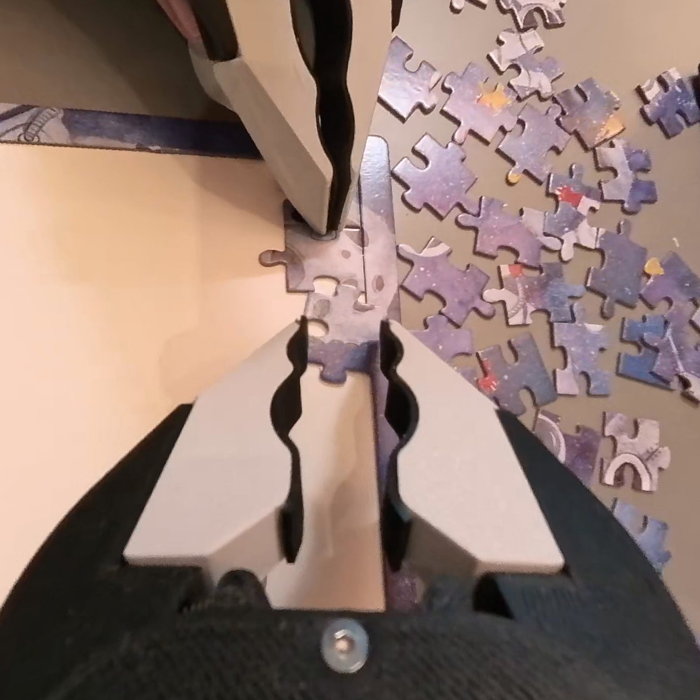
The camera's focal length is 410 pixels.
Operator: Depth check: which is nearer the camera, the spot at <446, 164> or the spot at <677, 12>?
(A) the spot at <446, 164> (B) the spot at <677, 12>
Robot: A
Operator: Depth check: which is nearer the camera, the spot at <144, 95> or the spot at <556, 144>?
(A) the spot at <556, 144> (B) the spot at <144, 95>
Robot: B
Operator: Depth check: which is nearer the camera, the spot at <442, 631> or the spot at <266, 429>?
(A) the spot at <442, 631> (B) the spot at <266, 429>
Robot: A
